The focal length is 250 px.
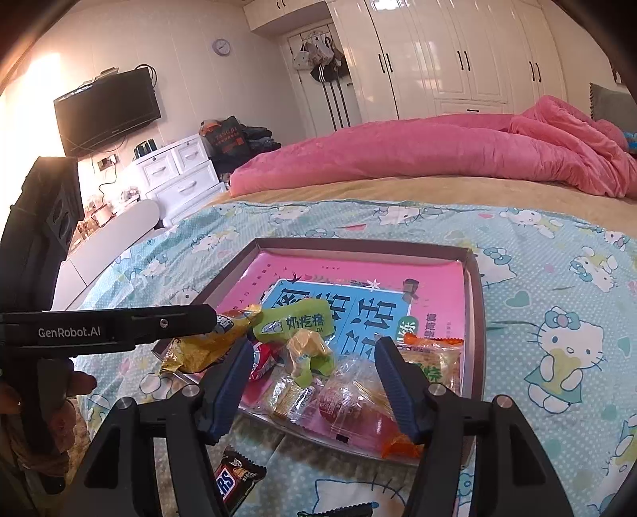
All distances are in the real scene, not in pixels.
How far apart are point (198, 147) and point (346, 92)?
7.216 feet

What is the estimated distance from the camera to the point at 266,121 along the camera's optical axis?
7.521 feet

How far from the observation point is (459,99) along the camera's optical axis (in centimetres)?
156.1

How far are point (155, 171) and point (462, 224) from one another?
4.996 feet

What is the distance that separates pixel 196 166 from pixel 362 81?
1.835 meters

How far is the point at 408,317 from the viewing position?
0.222m

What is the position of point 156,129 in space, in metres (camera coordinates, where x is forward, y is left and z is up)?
(1.259, 1.173, 1.100)

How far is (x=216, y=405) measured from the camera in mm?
69

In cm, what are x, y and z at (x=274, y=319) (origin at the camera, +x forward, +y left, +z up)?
(21.7, 3.8, -3.7)

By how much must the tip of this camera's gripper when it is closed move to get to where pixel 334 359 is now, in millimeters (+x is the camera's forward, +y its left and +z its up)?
(52, -13, -26)

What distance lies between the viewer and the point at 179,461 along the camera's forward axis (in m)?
0.042

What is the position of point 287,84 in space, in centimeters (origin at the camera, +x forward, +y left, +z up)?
(247.8, 38.0, 258.8)

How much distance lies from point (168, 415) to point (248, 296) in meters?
0.247

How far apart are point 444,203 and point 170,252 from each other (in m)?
0.570

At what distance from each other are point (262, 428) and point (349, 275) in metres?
0.193

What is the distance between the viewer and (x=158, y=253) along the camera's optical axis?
0.488 metres

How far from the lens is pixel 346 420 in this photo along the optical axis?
13.7 centimetres

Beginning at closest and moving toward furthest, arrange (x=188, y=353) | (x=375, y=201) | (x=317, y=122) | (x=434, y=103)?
(x=188, y=353), (x=375, y=201), (x=434, y=103), (x=317, y=122)

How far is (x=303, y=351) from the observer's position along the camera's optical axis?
18.4cm

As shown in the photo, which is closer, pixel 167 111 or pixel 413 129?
pixel 413 129

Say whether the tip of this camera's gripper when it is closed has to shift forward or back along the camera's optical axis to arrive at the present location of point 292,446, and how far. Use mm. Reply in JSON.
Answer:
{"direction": "forward", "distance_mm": 26}

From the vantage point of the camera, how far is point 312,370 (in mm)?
179

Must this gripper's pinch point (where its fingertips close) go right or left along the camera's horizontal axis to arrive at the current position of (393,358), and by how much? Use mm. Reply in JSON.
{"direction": "right", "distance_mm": 31}

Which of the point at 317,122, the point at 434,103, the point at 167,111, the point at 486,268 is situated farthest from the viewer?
the point at 317,122

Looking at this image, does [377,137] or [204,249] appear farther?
[377,137]

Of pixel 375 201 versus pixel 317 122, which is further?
pixel 317 122

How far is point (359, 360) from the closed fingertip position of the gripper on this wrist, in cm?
5.6
